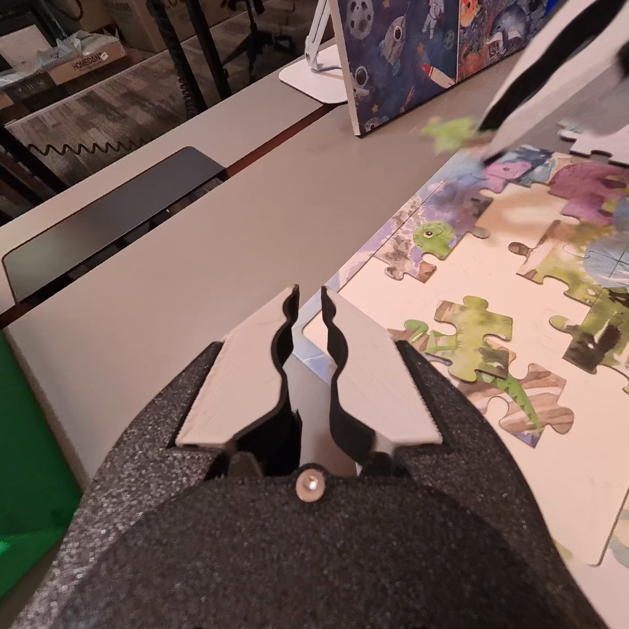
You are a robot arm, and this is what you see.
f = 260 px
Prompt: what is distance of the dark flat plate @ (102,221) to the camera
Round it.
Response: 30 cm

Prompt: How far away from the viewer does the spot at pixel (153,161) sit? Round it.
Response: 35 cm

Prompt: Which is closer: the green lizard group @ (476,347), the puzzle board @ (374,299)?
Response: the green lizard group

Prompt: If I drew a straight line from the dark flat plate @ (102,221) to the puzzle board @ (374,299), how long would it be? Round it.
Response: 32 cm

Prompt: Who is nearer to the camera, the spot at pixel (350,357) or the spot at pixel (126,279)?
Response: the spot at pixel (350,357)

